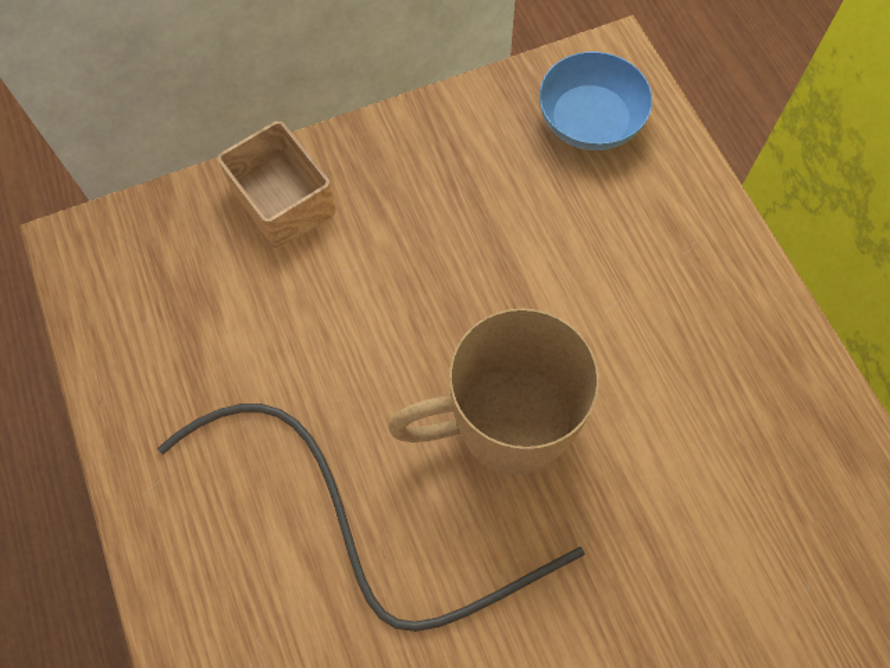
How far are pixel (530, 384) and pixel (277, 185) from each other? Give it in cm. 24.5 cm
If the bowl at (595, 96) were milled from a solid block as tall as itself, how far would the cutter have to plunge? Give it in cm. 2.4 cm
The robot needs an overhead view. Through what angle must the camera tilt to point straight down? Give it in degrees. 23 deg
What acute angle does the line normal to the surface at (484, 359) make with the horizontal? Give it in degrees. 6 deg
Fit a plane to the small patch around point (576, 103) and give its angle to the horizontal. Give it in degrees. 0 deg
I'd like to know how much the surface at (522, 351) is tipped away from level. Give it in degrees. 84 deg
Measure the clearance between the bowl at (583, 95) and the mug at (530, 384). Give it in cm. 17.0 cm
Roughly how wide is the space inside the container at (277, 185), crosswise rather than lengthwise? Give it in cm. 5.0 cm
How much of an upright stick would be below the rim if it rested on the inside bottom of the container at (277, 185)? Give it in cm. 3.7 cm
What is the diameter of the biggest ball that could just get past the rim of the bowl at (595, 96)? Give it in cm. 8.3 cm
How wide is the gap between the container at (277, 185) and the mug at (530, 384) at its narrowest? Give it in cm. 16.5 cm
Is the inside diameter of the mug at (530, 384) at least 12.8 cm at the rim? Nope
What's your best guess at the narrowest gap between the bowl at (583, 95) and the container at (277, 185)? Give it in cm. 16.8 cm
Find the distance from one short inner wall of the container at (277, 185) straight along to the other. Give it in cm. 6.5 cm
